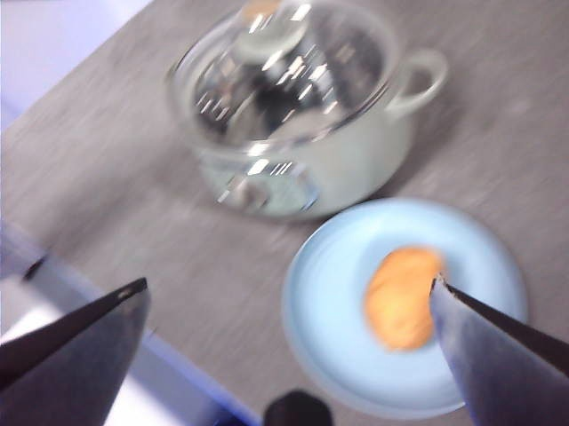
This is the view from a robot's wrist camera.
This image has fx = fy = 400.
1. From the jaws, how far left or right is the plate at <392, 385> in millimeters? No need to be exact. Spell it out.
Eighty-four millimetres right.
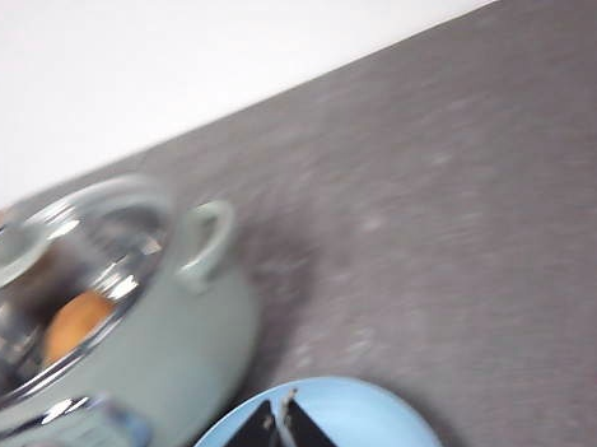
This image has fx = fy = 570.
2. From the jaws, how far left or right is the handle at <196, 273> in millimeters? No need to be exact. Spell it out.
Fifty-four millimetres left.
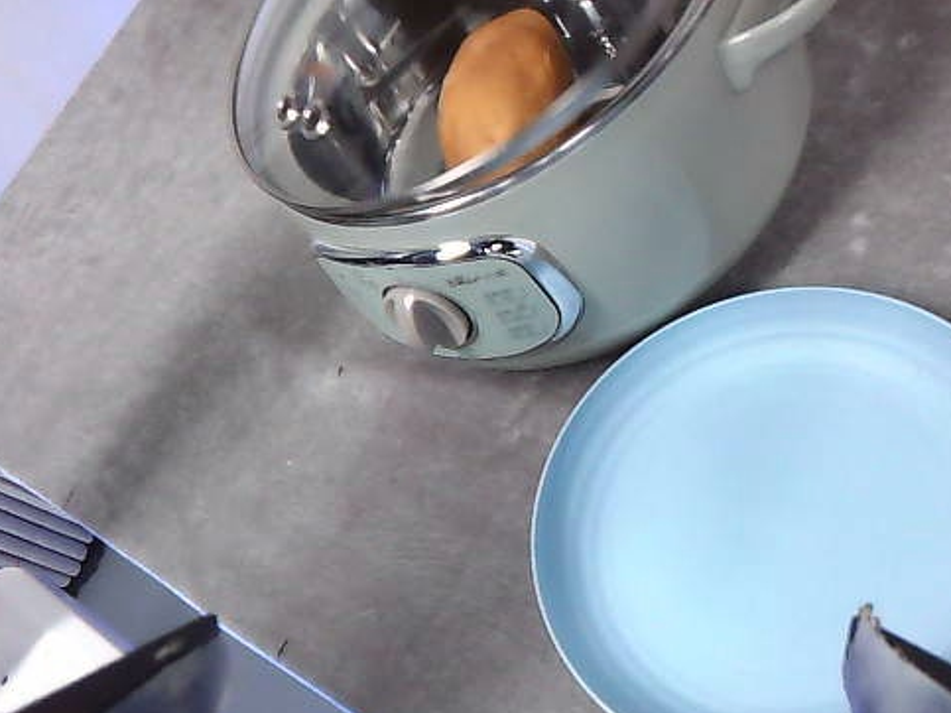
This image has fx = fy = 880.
3. From the jaws, how far left or right is the handle at <745, 48> in millimeters? No need to be exact. Spell it out.
Seventy-five millimetres right.
